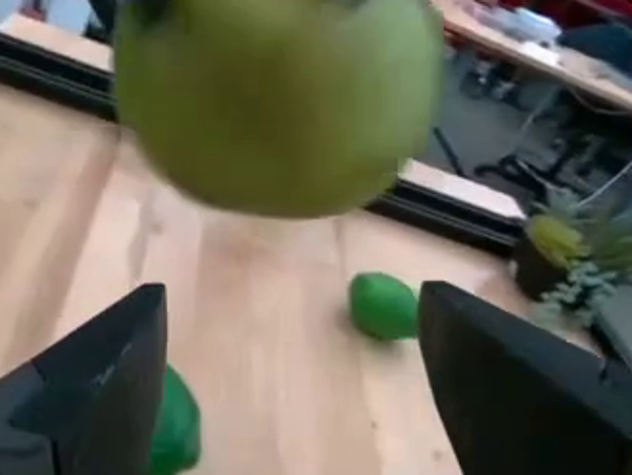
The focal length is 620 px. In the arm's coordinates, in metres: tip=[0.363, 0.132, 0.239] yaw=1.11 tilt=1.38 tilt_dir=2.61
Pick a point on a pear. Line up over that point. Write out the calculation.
Pear: pixel (275, 52)
Going straight down, the gripper lands: below the image
Gap right in the image: about -0.017 m
Gap up in the image: about 0.016 m
Image right, in the arm's axes = (cos(yaw), sin(yaw)) = (cos(1.11), sin(1.11)) = (0.445, 0.896)
Image up, in the arm's axes = (-sin(yaw), cos(yaw)) = (-0.896, 0.445)
Move = gap right * image right + gap up * image up = -0.017 * (0.445, 0.896) + 0.016 * (-0.896, 0.445) = (-0.022, -0.008) m
New position = tip + move = (0.363, 0.132) + (-0.022, -0.008) = (0.341, 0.124) m
Distance to move = sqrt((-0.022)^2 + (-0.008)^2) = 0.023 m
Lined up before moving (within 0.02 m)? 0.023 >= 0.02, so no
